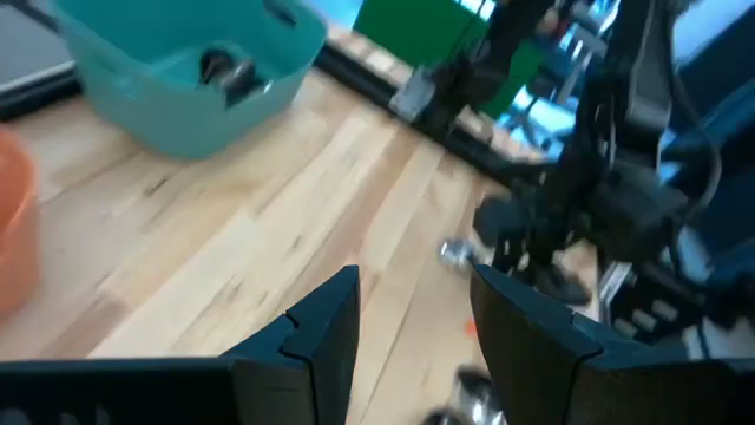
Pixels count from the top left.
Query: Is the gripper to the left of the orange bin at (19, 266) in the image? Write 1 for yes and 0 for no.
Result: 0
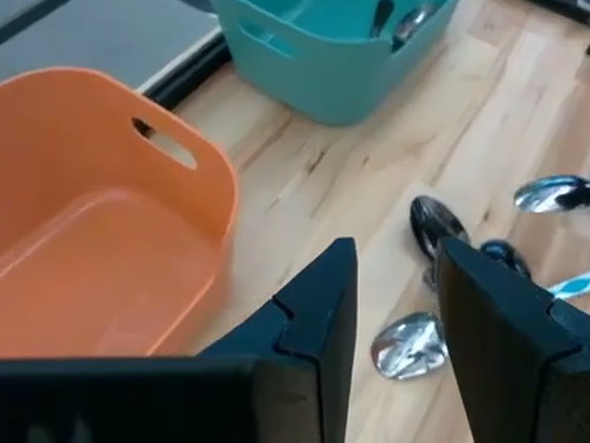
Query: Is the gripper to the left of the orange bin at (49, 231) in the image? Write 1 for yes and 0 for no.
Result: 0
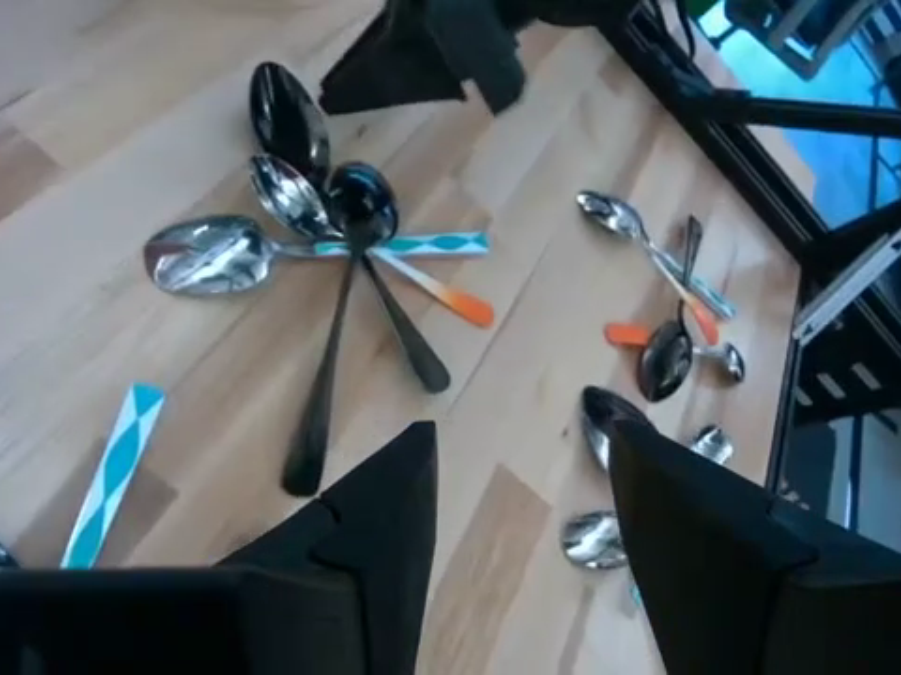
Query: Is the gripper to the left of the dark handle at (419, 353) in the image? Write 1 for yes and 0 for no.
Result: 0
